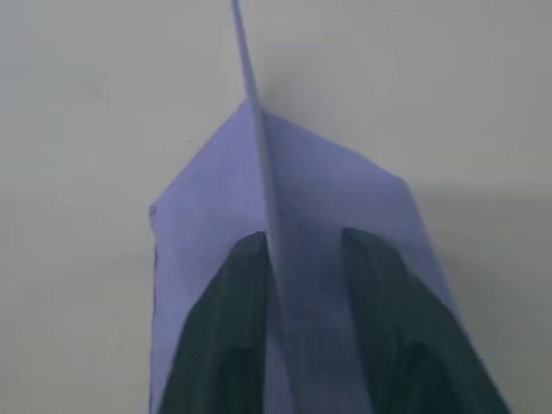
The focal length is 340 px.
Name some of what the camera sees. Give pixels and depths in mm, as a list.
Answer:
- sheet (332, 194): 111 mm

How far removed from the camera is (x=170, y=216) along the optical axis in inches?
4.32

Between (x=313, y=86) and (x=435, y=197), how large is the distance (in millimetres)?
61

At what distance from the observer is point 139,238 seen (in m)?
0.11

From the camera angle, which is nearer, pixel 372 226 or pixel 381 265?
pixel 381 265

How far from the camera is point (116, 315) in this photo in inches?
4.12

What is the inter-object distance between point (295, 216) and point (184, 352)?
0.05 metres

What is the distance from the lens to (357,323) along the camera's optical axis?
0.07 meters

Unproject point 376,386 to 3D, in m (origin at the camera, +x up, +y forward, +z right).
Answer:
(-0.036, 0.065, 0.020)

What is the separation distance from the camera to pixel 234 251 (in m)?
0.08

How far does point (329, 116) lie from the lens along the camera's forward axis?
12.5 centimetres

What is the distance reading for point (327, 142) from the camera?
0.397ft

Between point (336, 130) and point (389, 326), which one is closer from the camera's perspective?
point (389, 326)

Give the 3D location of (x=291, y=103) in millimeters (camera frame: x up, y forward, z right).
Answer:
(38, 127, 6)

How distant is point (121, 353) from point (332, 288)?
6.6 cm

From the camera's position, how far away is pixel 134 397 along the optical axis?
9.5 centimetres

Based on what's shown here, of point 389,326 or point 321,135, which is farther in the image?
point 321,135

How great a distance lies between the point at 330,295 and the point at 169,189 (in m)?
0.06
